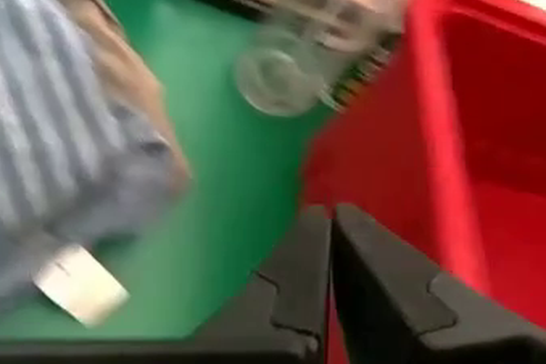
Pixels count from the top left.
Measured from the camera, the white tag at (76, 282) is 35.0 centimeters away.
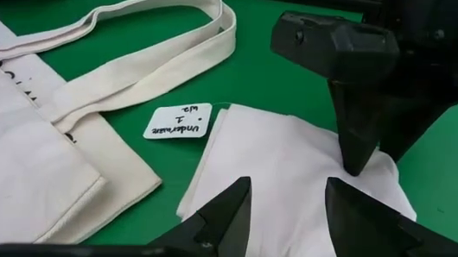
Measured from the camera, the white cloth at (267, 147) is 19.7 centimeters away.
